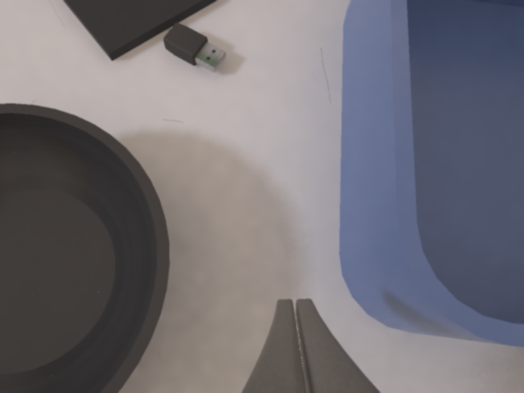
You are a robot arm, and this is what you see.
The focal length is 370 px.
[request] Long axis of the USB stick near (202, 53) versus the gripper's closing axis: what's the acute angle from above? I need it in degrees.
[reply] About 31°
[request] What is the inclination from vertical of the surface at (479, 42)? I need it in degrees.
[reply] About 90°
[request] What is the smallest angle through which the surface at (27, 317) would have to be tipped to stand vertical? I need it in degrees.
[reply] About 90°
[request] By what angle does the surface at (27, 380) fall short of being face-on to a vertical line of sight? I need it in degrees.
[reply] About 37°
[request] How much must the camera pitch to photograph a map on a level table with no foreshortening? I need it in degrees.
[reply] About 17°
